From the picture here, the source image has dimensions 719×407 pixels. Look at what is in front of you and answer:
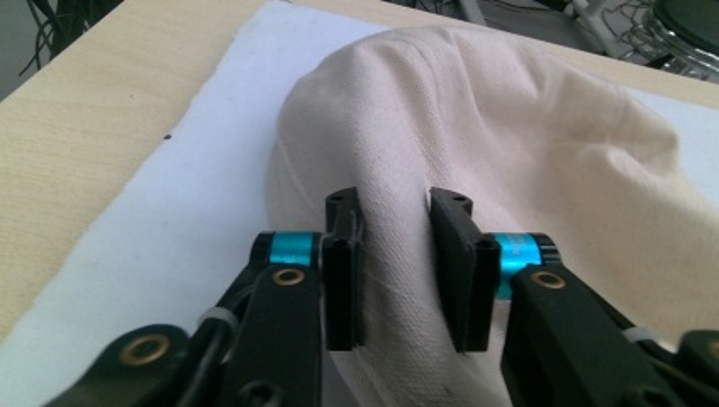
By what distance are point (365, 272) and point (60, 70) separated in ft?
0.732

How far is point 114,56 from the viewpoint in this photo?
0.707 ft

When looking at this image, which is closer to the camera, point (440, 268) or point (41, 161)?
point (440, 268)

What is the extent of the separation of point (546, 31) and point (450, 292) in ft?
6.704

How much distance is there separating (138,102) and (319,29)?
11.5 cm

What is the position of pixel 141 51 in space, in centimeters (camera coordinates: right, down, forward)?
(-13.2, -9.2, 22.2)

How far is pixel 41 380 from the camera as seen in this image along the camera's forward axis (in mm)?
108

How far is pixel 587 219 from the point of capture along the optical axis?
0.558ft

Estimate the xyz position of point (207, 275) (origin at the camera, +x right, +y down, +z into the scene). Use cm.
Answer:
(-5.5, 2.6, 13.2)

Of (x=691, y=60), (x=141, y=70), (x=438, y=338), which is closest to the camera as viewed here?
(x=438, y=338)

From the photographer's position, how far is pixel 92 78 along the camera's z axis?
0.665 feet

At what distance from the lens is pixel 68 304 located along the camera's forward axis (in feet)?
0.395

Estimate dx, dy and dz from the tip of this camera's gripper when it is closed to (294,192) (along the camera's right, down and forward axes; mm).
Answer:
(-34, -11, 22)

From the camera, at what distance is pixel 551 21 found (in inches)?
70.87

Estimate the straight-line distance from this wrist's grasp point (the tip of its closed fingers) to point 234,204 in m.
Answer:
0.071

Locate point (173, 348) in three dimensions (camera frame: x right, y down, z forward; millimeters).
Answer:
(-28, 22, 55)

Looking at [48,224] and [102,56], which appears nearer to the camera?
[48,224]

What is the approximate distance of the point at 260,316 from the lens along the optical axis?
2.37 inches

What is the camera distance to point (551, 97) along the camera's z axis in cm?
16.6

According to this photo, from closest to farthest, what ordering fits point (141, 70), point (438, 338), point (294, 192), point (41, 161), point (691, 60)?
point (438, 338) < point (294, 192) < point (41, 161) < point (141, 70) < point (691, 60)

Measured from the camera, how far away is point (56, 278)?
0.407 ft

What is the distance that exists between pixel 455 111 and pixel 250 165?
0.307ft

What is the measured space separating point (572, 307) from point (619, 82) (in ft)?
0.876

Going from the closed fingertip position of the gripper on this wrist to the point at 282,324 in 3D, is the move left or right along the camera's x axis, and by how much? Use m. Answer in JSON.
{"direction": "left", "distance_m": 0.022}

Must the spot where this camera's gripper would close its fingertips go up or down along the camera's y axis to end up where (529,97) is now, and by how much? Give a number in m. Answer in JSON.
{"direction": "up", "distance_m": 0.055}

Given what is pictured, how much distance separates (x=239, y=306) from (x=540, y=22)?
83.78 inches

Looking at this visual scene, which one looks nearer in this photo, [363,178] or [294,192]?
[363,178]
